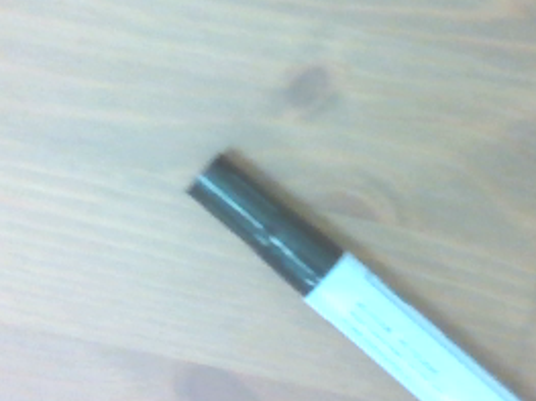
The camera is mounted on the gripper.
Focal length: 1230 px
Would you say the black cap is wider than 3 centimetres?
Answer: no
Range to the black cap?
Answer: 28.8 centimetres
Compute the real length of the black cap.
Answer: 3.7 centimetres
